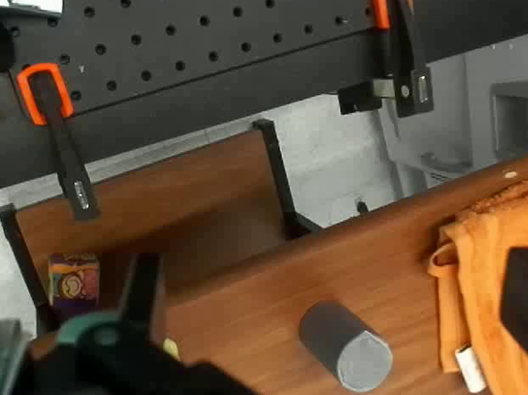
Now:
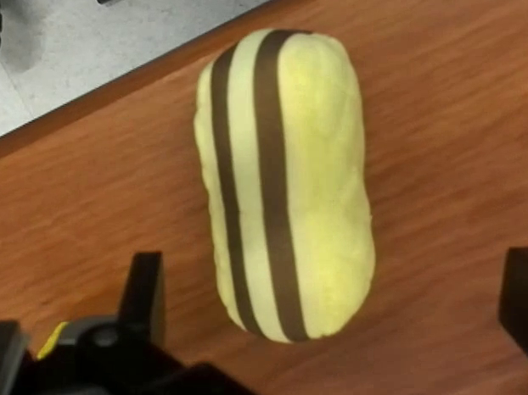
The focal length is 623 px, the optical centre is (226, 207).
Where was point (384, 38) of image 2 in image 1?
[195, 326]
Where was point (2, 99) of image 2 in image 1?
out of view
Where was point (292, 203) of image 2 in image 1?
out of view
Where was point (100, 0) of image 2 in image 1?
out of view
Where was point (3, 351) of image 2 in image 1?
on the gripper
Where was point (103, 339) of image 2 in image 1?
on the gripper
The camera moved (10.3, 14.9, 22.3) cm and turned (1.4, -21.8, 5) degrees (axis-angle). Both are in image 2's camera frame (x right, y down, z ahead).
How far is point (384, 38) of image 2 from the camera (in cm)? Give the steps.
Same point in image 1: (195, 326)
Lens distortion: small
Corrected for the turn = (195, 326) rotated by (-1.4, 21.8, -5) degrees = (452, 341)
Shift in y = 341 - 38 = 303 px
Pixels from centre = 341 - 207 = 134 px
Depth = (focal length * move down - pixels from centre * move ahead) / shift = (623 * 14.9 - 134 * 22.3) / 303 = (9282.7 - 2988.2) / 303 = 6294.5 / 303 = 20.8 cm
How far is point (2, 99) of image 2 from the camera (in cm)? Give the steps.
Same point in image 1: out of view, so can't triangulate
Depth by eye ≈ 95.4 cm
